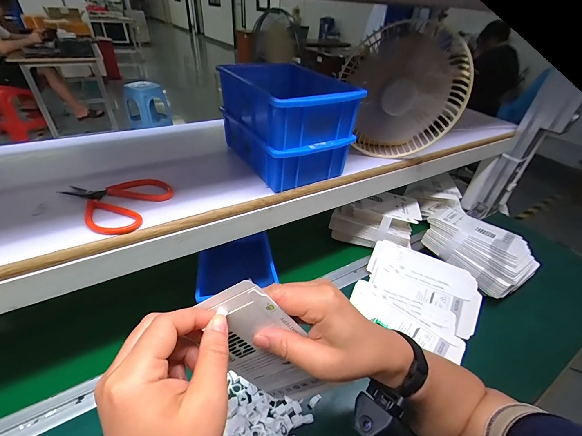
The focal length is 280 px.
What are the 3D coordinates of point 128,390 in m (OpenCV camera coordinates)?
(-0.089, 0.095, 0.152)

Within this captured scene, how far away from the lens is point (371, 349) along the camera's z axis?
0.219m

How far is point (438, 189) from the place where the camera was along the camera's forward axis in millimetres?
684

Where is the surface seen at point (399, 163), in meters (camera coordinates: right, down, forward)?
(0.191, -0.095, 0.487)

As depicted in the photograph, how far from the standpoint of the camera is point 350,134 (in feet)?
1.255

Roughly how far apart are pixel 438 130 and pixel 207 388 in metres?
0.487

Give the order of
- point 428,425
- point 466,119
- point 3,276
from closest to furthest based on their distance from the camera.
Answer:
point 3,276 → point 428,425 → point 466,119

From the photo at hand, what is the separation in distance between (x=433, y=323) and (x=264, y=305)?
382 mm

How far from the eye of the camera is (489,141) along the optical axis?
0.589 metres

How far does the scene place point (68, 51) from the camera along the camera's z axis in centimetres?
201.7

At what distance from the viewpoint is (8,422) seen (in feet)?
1.152

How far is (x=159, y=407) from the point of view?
154 millimetres

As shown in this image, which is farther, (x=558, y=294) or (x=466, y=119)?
(x=466, y=119)

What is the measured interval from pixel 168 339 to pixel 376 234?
19.81 inches

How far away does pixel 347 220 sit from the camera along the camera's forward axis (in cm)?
62.8

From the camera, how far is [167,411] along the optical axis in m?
0.155

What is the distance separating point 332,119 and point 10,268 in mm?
368

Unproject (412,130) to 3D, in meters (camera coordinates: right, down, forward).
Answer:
(0.220, -0.158, 0.503)

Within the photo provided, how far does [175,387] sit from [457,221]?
23.43 inches

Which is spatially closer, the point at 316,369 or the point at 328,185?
the point at 316,369

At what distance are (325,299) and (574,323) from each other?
0.703m

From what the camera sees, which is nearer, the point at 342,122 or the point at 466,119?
the point at 342,122

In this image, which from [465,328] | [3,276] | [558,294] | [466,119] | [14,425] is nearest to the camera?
[3,276]
